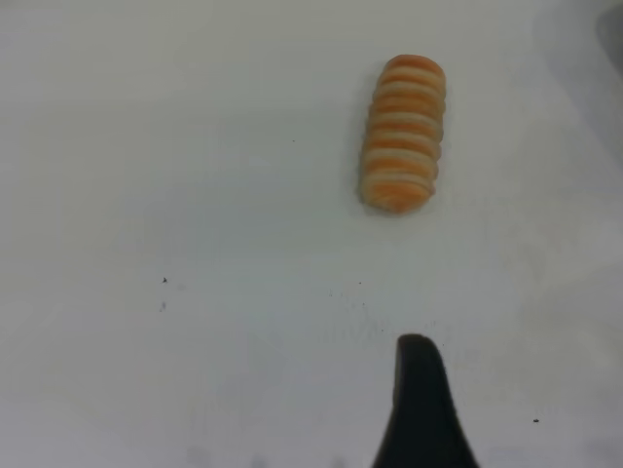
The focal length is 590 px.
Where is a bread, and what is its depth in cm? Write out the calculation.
Location: (404, 133)
Opposite edges: (392, 213), (414, 55)
Apparent size = √((414 − 392)² + (213 − 55)²) = 160 px
Actual size ≈ 13.3 cm
Distance = focal length × actual size / apparent size = 590 × 13.3 / 160 = 49.0 cm
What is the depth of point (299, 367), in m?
0.447
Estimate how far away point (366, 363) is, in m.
0.450
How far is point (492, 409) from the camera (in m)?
0.440
